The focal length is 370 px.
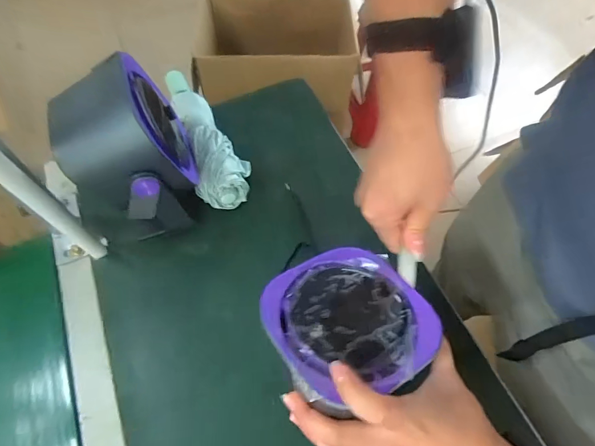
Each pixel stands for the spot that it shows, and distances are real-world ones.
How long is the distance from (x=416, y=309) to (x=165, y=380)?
294 mm

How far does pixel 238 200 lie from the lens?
0.508 metres

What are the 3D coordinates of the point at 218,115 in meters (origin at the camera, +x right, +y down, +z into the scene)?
(-0.132, -0.179, 0.611)

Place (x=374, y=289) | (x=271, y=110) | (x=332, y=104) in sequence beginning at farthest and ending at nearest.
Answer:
1. (x=332, y=104)
2. (x=271, y=110)
3. (x=374, y=289)

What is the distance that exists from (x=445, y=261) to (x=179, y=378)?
427 mm

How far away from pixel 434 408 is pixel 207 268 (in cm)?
32.1

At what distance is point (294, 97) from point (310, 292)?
15.78 inches

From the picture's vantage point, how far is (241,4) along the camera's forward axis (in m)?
1.452

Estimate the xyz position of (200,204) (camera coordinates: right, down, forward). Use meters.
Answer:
(-0.134, -0.025, 0.507)

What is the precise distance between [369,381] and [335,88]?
4.001ft

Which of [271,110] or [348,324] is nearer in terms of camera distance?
[348,324]

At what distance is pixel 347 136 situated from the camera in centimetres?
156.8

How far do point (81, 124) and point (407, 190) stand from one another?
12.66 inches

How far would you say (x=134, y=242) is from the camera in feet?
1.612

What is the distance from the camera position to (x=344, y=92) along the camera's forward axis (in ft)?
4.460

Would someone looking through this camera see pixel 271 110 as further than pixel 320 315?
Yes

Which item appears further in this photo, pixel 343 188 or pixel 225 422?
pixel 343 188

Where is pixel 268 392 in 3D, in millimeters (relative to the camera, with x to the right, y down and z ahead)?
(-33, 195, 423)

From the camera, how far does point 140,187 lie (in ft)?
1.286

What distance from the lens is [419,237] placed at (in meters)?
0.334

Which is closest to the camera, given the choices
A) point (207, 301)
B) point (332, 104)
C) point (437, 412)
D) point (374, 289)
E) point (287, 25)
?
point (437, 412)

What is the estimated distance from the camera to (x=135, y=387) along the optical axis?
1.363ft

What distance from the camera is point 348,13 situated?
1.632 meters
